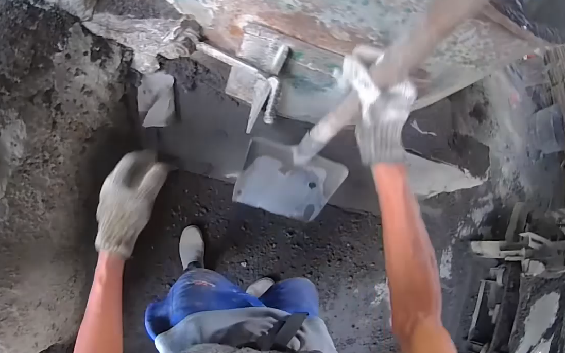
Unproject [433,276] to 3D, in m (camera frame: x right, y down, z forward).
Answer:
(0.199, 0.127, 0.360)

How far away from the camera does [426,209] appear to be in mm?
1446

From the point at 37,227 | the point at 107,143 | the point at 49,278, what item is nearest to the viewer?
the point at 37,227

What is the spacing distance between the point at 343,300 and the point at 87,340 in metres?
1.330

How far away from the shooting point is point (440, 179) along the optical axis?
1.196 metres

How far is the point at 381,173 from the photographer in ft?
1.259

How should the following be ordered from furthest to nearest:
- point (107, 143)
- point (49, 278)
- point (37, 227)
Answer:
1. point (107, 143)
2. point (49, 278)
3. point (37, 227)

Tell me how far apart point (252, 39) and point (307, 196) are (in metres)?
0.442

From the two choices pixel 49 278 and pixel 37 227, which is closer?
pixel 37 227

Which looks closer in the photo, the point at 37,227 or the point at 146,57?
the point at 37,227

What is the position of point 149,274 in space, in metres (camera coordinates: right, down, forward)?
(-0.538, 0.419, 1.197)

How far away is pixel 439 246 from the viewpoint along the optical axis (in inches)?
58.80

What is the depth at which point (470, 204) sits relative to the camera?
5.338ft

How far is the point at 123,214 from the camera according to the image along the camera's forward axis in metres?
0.355

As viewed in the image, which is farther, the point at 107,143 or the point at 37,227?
the point at 107,143

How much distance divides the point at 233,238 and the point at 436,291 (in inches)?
42.44

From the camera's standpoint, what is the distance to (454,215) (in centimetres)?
157.7

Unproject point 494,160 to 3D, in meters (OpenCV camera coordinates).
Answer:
(1.392, -0.080, 1.714)

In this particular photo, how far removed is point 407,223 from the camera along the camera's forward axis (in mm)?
373

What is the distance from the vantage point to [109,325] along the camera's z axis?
32.4cm

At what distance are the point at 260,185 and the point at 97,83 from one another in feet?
1.598

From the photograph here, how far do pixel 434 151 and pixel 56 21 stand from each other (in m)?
1.122

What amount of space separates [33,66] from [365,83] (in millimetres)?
627
